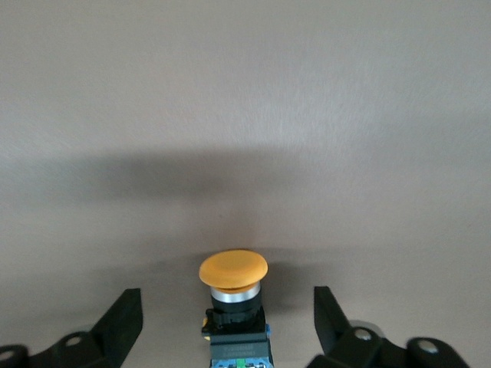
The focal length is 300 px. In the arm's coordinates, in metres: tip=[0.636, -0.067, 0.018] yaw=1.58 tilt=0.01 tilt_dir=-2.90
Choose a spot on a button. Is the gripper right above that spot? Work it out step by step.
Button: at (232, 271)
Spot straight below the gripper: (227, 293)
Gap right in the picture: about 0.003 m
Gap up in the picture: about 0.011 m
Picture right, in the arm's axes = (cos(yaw), sin(yaw)) = (cos(1.58), sin(1.58)) = (-0.009, 1.000)
Picture up, in the arm's axes = (-sin(yaw), cos(yaw)) = (-1.000, -0.009)
Move = gap right * picture right + gap up * picture up = 0.003 * (-0.009, 1.000) + 0.011 * (-1.000, -0.009) = (-0.011, 0.003) m
New position = tip + move = (0.636, -0.067) + (-0.011, 0.003) = (0.625, -0.064) m
Length of the move = sqrt((-0.011)^2 + 0.003^2) = 0.011 m
Lined up (within 0.02 m)? 0.011 < 0.02, so yes
